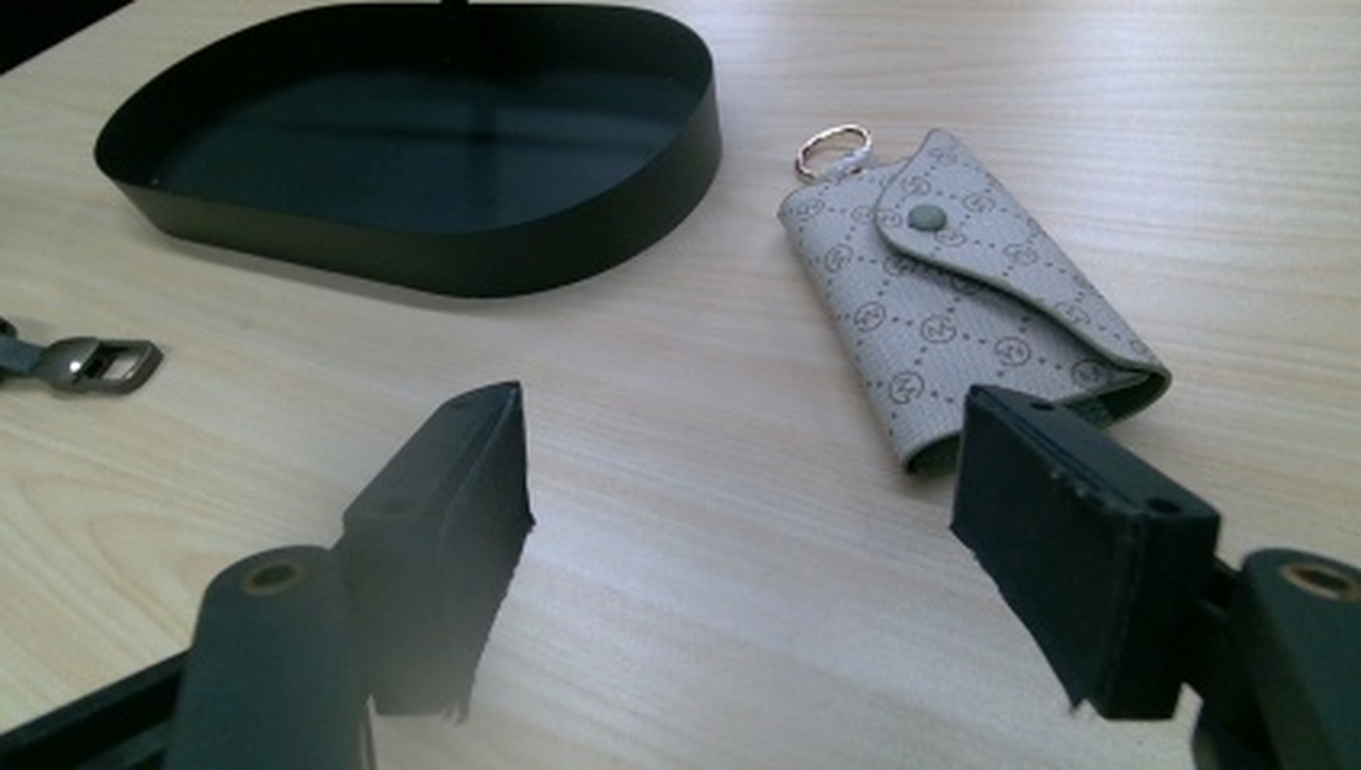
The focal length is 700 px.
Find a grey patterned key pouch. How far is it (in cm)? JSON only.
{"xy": [961, 299], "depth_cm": 17.9}
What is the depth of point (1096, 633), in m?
0.070
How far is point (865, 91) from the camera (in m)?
0.288
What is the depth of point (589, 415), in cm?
20.5
